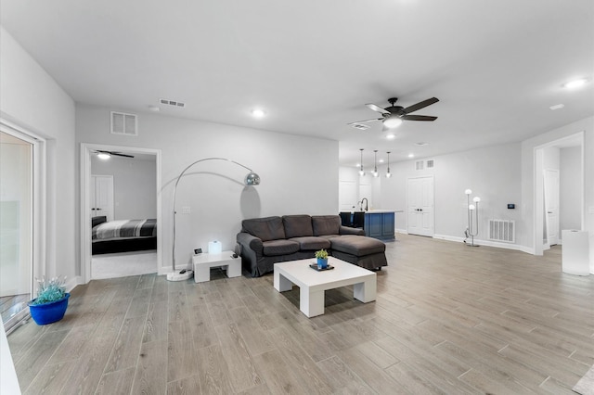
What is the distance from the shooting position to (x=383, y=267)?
15.6 feet

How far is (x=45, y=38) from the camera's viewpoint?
7.66 feet

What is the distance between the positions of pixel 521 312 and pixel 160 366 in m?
3.81

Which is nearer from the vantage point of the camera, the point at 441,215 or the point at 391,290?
the point at 391,290

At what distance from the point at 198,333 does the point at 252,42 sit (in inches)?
114

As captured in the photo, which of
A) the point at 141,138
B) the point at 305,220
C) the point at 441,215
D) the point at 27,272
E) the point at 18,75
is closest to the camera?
the point at 18,75

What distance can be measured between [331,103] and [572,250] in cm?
494

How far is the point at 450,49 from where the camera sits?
248cm

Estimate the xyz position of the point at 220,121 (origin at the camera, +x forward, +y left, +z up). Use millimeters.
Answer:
(4699, 1445, 1445)

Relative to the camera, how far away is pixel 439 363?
202 cm

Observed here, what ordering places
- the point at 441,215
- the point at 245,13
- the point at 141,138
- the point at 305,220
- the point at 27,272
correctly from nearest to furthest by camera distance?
the point at 245,13
the point at 27,272
the point at 141,138
the point at 305,220
the point at 441,215

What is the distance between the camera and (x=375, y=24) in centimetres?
214

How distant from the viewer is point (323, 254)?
11.0ft

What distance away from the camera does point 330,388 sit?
1771 millimetres

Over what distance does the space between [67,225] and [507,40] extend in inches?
226

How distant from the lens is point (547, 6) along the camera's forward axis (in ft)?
6.28

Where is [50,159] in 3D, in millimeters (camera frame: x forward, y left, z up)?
(3230, 3196, 500)

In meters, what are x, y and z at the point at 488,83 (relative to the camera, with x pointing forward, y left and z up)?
(3.20, -2.46, 1.46)

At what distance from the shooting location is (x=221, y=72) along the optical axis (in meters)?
2.96

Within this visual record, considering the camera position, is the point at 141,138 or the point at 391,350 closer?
the point at 391,350

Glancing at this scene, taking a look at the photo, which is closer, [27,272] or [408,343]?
[408,343]

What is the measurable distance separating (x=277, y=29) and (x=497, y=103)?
12.0ft

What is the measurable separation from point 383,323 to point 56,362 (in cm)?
297
